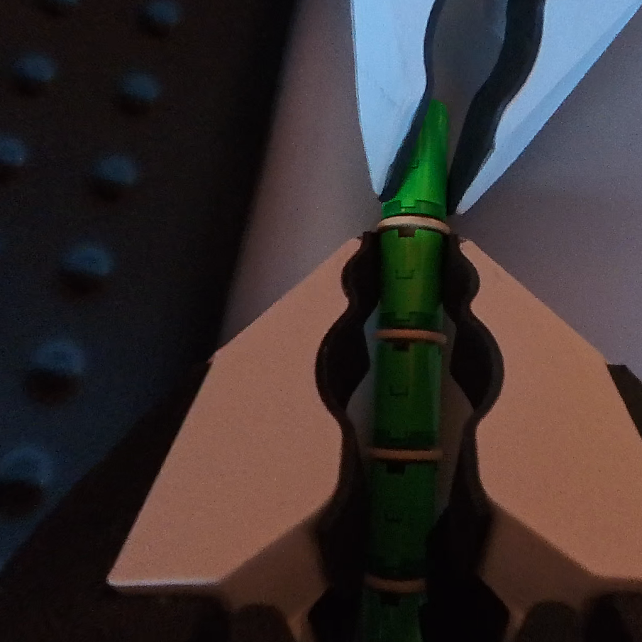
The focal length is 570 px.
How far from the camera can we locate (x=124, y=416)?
12.6cm

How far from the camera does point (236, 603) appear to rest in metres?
0.07

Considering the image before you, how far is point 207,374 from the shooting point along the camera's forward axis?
0.10 meters

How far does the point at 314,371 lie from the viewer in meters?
0.10

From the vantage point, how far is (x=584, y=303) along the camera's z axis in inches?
5.82

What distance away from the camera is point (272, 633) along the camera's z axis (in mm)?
61

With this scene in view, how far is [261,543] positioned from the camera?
0.07 metres
